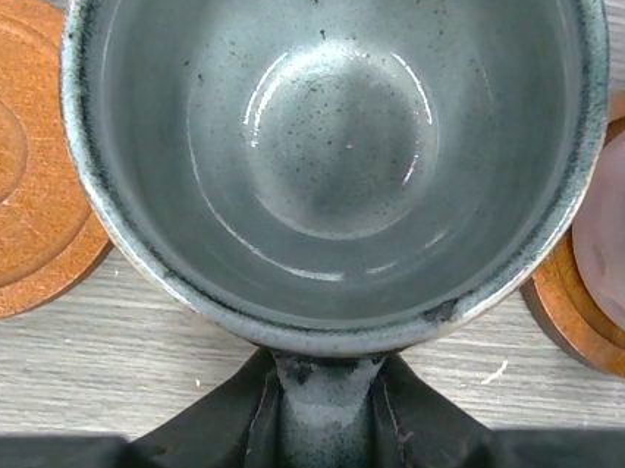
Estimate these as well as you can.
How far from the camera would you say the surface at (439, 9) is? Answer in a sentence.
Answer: I'd estimate 0.114 m.
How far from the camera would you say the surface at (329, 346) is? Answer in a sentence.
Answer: I'd estimate 0.087 m.
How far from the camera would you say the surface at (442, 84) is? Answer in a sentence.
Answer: I'd estimate 0.121 m.
